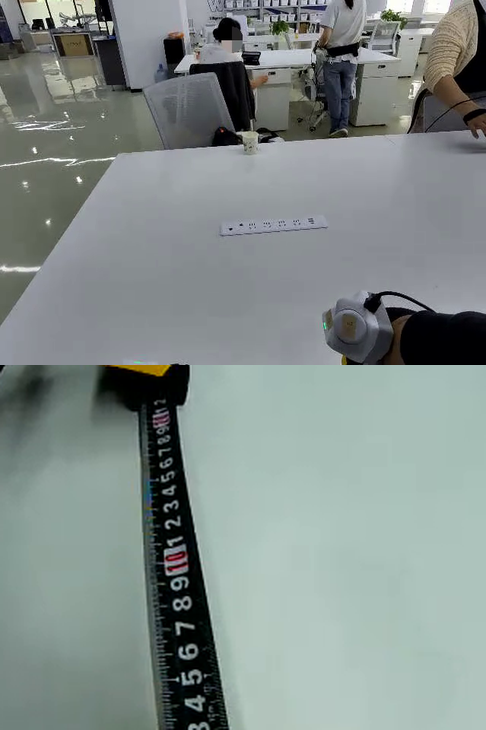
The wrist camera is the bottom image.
The straight-line distance between pixel column 71, row 454 and the blade located at column 179, row 598 is 4.9 inches.
The distance from the camera to pixel column 349, row 394 comes out to 9.4 inches.
The segment joining pixel column 61, row 442 and pixel column 252, row 421 has a length of 4.8 inches.
Pixel column 303, row 676 and pixel column 349, row 394 sit about 8.4 inches from each other.
Checking the blade located at column 179, row 598 against pixel column 61, row 442, the one with less depth is the blade located at column 179, row 598.
